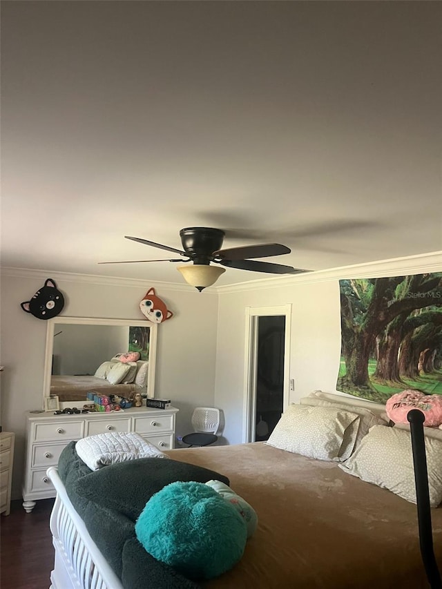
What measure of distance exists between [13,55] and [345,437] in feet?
9.69

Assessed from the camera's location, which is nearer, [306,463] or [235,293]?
[306,463]

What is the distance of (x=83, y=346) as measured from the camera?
4629 millimetres

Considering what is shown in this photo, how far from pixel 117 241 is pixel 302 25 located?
7.03 feet

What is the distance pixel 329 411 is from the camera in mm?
3215

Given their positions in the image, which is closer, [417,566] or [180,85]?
[180,85]

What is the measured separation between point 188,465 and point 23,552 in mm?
1875

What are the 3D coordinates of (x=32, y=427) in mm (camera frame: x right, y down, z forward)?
(-1729, 1224, 3990)

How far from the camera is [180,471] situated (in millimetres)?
2062

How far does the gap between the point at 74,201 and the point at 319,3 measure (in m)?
1.46

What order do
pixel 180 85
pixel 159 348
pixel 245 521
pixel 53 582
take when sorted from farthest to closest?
pixel 159 348, pixel 53 582, pixel 245 521, pixel 180 85

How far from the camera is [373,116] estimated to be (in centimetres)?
115

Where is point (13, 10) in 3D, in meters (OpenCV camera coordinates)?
(-0.38, -0.52, 0.80)

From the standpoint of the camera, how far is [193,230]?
2.29m

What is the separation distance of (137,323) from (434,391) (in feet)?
10.2

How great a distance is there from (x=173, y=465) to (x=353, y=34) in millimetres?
1939

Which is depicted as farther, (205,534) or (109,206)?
(109,206)

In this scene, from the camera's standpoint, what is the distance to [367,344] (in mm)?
3471

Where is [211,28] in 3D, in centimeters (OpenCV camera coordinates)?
(-2, -51, 83)

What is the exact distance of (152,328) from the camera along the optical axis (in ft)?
16.3

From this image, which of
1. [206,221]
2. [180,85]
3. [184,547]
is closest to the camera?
[180,85]

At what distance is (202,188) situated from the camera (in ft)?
5.73

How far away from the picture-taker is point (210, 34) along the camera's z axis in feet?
2.80
